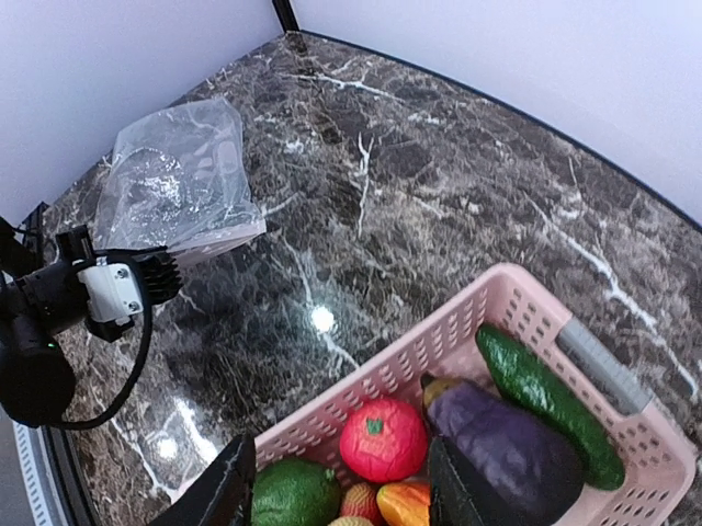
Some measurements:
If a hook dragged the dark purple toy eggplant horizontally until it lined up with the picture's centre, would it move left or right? left
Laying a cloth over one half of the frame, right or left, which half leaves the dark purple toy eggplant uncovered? left
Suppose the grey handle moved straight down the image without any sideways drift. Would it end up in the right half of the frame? yes
